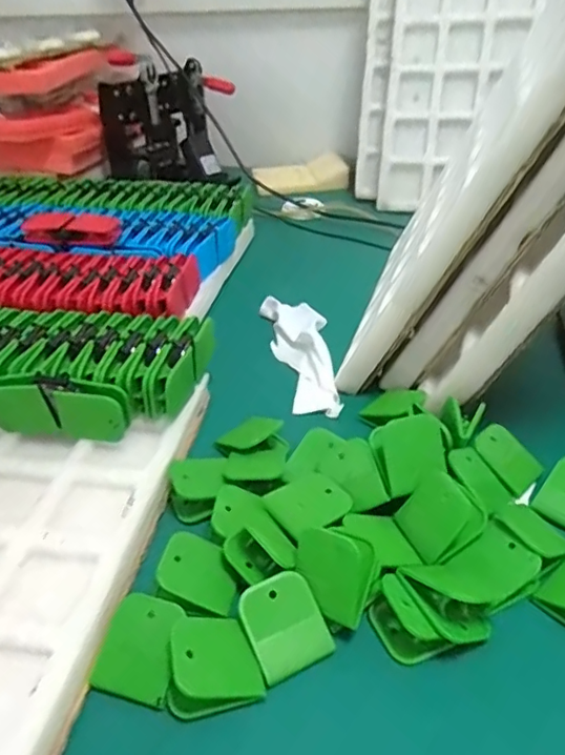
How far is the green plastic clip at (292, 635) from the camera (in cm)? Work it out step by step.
Edges: (262, 581), (303, 669)
Physical size ~ 6.1 cm
Size in pixels = sqrt((303 - 262)**2 + (669 - 581)**2) = 97 px
Focal length ~ 590 px
Distance from the camera = focal length * physical size / size in pixels = 590 * 6.1 / 97 = 37.1 cm
